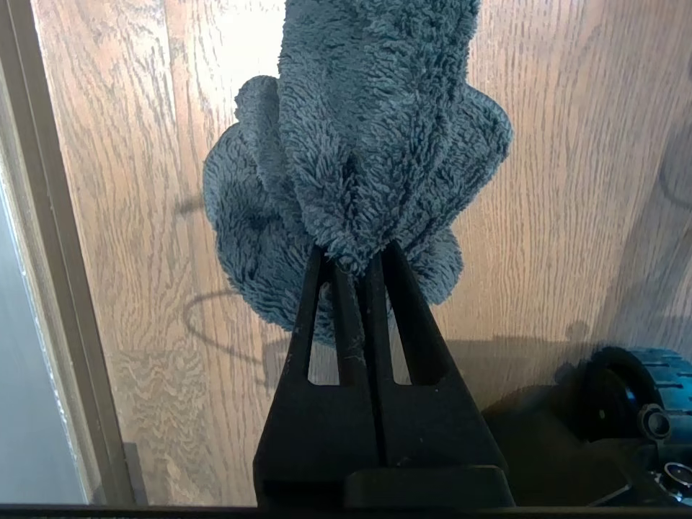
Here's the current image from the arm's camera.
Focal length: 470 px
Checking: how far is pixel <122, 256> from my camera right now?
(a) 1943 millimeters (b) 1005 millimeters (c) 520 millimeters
c

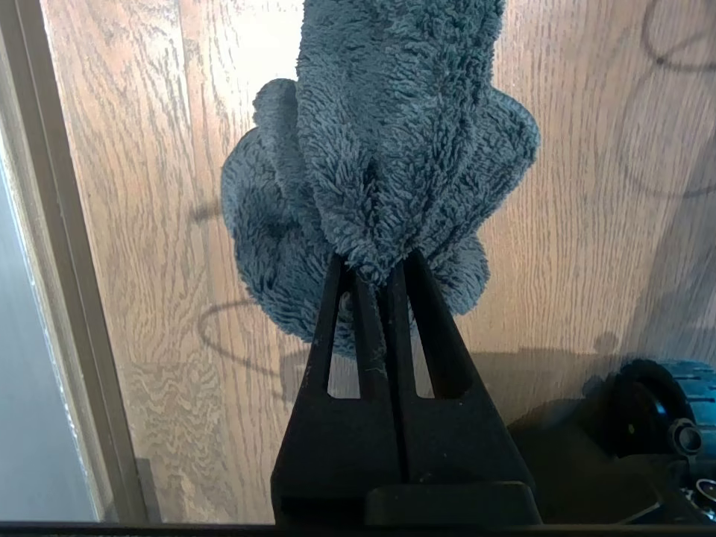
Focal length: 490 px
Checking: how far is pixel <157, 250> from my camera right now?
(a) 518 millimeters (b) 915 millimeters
a

